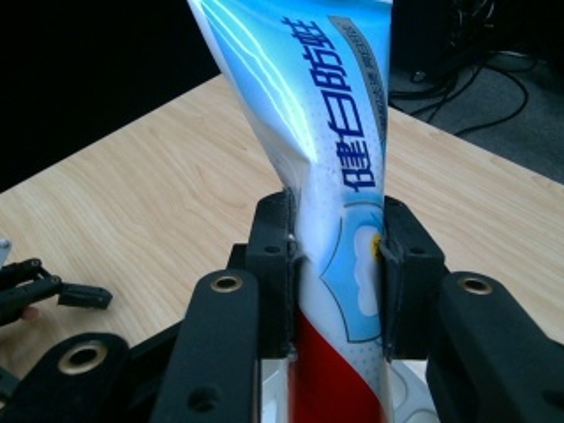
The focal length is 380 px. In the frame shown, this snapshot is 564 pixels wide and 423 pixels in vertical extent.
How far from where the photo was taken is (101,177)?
0.47 m

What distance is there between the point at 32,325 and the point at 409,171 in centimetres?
39.6

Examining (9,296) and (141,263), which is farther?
(141,263)

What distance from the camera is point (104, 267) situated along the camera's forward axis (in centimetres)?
38.4

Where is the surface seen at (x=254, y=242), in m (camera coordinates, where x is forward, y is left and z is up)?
(0.082, 0.006, -0.007)

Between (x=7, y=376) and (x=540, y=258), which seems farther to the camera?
(x=540, y=258)

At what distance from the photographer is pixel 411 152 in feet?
1.41

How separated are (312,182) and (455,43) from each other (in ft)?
5.62

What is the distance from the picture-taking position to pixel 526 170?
390 millimetres

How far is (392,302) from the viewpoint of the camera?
0.263 feet

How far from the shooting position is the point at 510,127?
1.36m

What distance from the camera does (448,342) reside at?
0.229ft

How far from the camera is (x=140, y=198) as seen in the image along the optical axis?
439 millimetres

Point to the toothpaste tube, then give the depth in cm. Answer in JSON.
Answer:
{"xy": [325, 159], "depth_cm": 8.5}

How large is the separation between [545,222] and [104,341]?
0.40 m

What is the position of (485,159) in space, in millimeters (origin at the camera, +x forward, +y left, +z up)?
(408, -222, 57)

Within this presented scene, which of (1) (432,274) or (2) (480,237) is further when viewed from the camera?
(2) (480,237)
